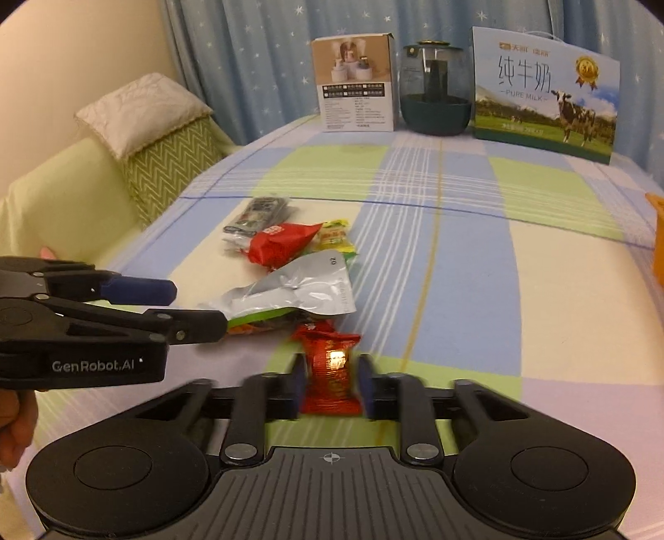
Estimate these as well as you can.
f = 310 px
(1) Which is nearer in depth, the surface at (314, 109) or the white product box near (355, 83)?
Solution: white product box near (355, 83)
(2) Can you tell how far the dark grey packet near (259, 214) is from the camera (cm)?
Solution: 28.5
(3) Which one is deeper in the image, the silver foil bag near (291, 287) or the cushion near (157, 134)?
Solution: cushion
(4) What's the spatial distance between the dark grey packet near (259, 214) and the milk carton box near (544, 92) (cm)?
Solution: 48.5
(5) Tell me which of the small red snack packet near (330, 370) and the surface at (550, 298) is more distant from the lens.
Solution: surface at (550, 298)
